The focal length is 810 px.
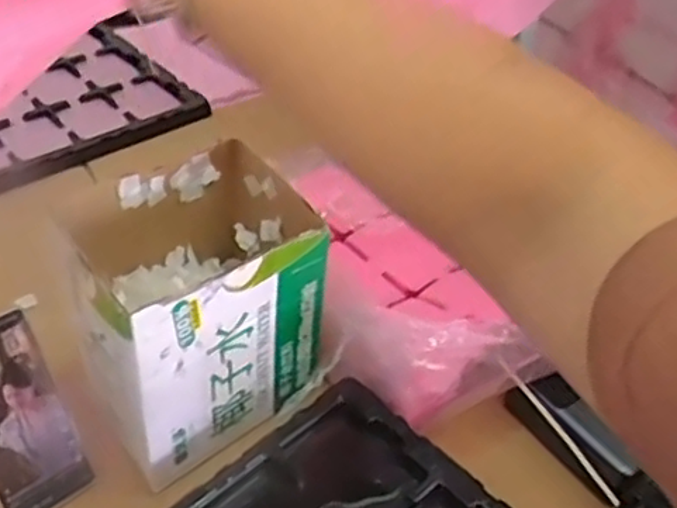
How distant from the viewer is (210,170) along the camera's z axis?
2.347ft

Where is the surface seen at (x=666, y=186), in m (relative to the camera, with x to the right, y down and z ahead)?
(0.118, -0.025, 0.303)

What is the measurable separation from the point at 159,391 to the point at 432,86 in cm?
36.6

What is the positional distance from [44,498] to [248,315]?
0.226m

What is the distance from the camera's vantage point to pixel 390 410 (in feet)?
2.363

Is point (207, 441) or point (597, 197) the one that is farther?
point (207, 441)

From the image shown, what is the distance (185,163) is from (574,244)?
17.54 inches

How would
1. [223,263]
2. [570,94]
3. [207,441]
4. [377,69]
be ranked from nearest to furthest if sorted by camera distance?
[570,94]
[377,69]
[207,441]
[223,263]

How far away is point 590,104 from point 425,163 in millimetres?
70

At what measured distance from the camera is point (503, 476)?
0.724 metres

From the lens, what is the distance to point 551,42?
200.3 centimetres

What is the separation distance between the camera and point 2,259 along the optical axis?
2.595 feet

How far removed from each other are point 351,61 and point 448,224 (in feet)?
0.265

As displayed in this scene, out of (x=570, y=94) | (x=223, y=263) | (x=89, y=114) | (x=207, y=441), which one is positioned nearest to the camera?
(x=570, y=94)

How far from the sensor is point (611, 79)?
206.1cm

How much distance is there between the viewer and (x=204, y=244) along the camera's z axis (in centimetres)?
75.9

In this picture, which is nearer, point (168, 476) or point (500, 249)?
point (500, 249)

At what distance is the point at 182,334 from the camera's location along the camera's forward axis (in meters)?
0.586

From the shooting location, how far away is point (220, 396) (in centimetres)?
66.9

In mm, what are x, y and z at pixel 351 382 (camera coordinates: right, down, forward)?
(10, 112, 717)

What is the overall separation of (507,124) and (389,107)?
52 millimetres

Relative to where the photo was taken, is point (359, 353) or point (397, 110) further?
point (359, 353)

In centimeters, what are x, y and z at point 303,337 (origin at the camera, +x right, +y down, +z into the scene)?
(-3.2, 7.2, 71.3)
